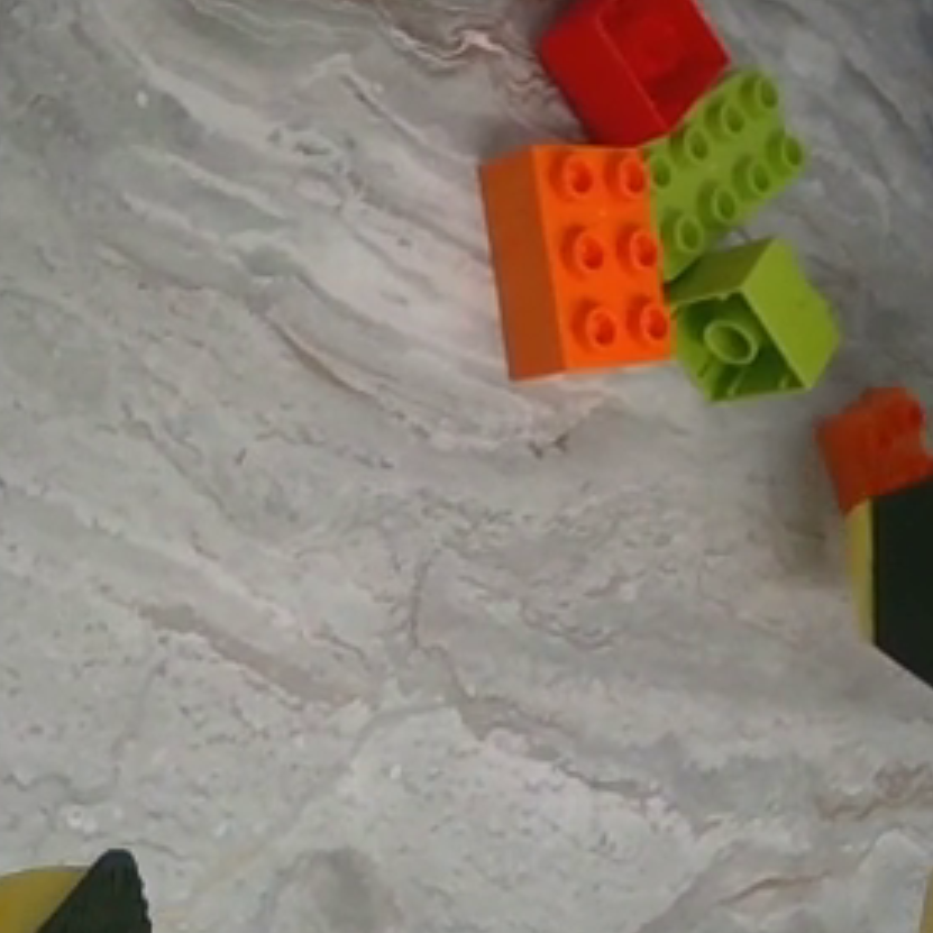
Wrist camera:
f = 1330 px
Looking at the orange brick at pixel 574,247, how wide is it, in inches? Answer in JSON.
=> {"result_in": 1.4}
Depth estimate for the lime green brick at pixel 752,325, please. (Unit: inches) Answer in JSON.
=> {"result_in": 12.0}
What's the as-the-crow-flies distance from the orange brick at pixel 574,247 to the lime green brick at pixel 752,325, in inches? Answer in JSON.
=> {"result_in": 2.1}
